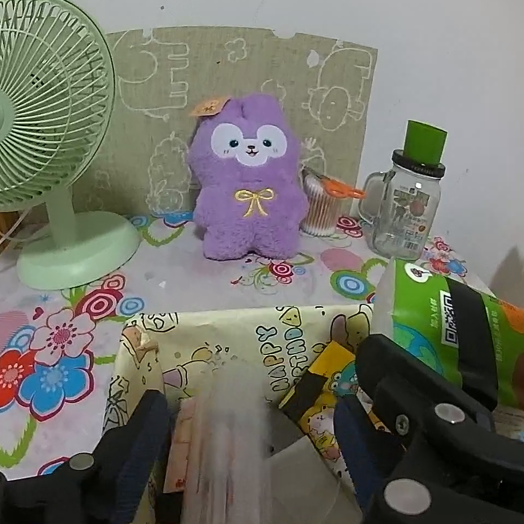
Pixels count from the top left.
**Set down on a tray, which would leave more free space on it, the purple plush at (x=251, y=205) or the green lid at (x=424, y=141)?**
the green lid

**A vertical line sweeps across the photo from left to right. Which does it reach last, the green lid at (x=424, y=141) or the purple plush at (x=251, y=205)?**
the green lid

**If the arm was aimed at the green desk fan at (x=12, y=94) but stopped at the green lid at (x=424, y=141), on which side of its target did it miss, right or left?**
right

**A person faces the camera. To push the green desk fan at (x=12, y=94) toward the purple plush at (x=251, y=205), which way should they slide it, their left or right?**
left

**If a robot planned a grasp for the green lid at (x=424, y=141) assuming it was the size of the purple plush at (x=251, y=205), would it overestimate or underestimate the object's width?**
overestimate

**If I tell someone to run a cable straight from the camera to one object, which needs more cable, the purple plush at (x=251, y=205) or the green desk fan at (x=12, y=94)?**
the purple plush

